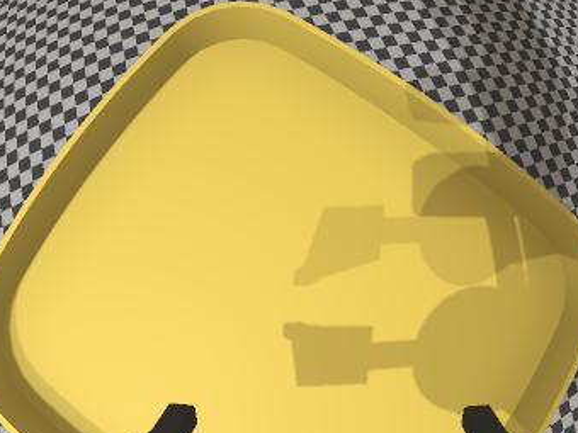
<question>The spot at pixel 39,420 is how far from the camera?</question>
<answer>Roughly 18.6 cm</answer>
<question>Are the camera and the spot at pixel 196,287 separated by more than 10 cm? Write 1 for yes and 0 for no.</question>
<answer>1</answer>
<question>Find the distance between the tray near 286,311 and the camera.</question>
<answer>Roughly 21.4 cm</answer>
